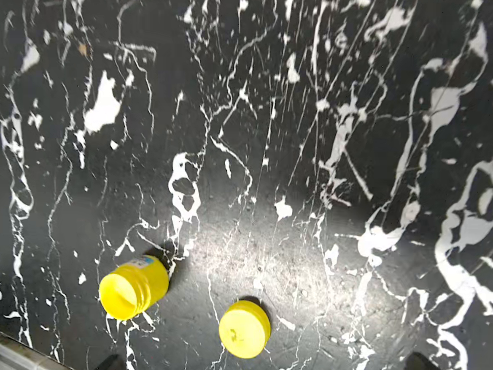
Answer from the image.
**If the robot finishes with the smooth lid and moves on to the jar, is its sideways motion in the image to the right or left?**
left

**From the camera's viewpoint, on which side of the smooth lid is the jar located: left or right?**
left

